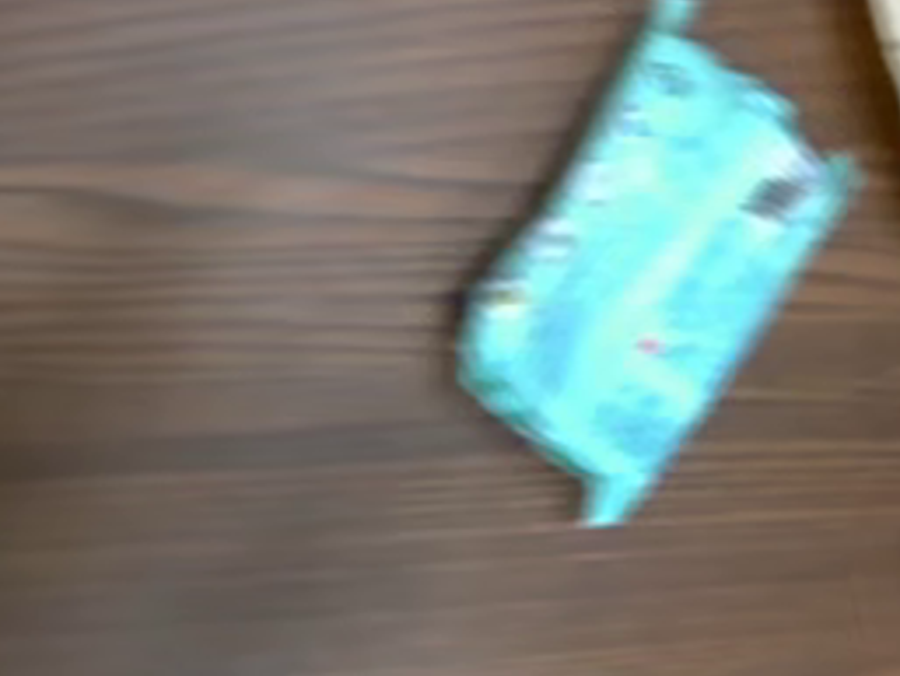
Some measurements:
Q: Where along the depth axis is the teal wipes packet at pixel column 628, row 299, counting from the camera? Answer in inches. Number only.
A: 11.9
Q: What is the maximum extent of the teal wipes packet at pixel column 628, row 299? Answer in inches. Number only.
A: 4.6
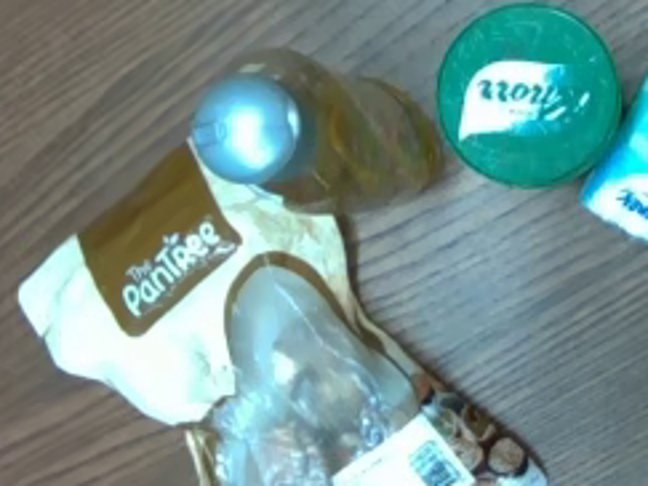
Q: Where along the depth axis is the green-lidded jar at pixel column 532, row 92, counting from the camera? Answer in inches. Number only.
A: 11.8
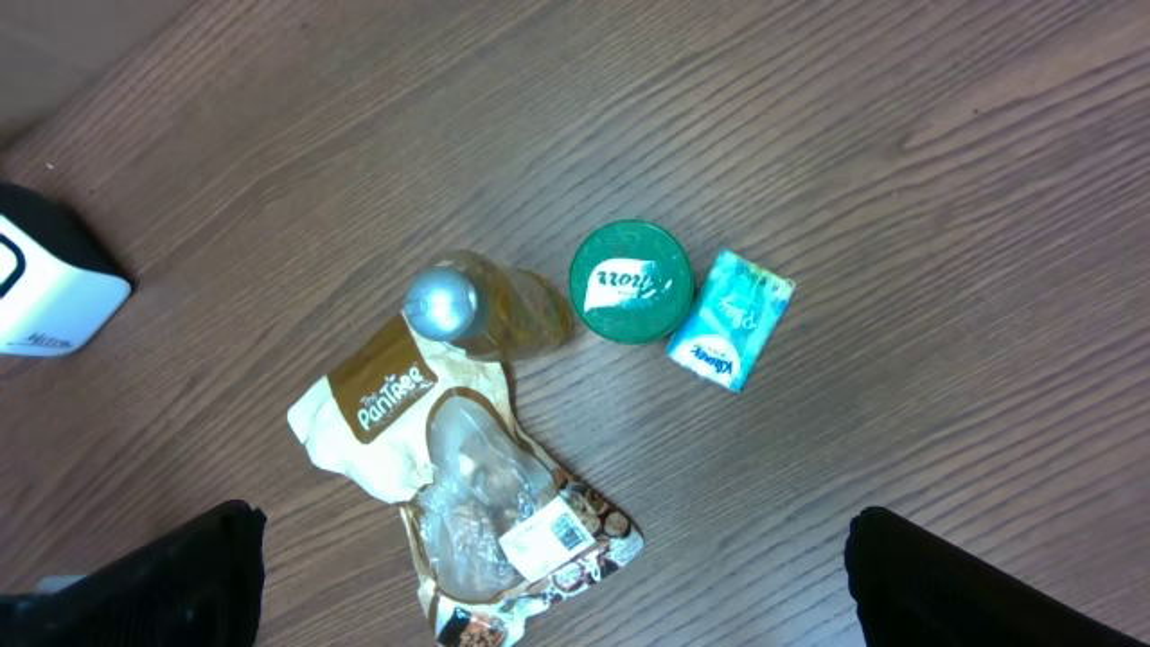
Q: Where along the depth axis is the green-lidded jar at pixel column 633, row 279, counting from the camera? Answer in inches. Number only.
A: 11.8
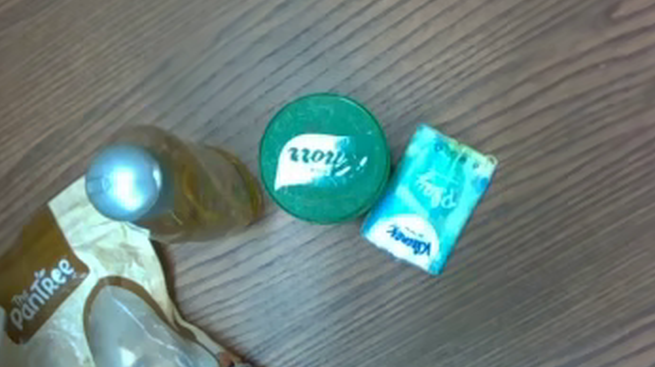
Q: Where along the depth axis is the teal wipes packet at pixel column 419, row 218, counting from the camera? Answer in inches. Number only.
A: 13.8
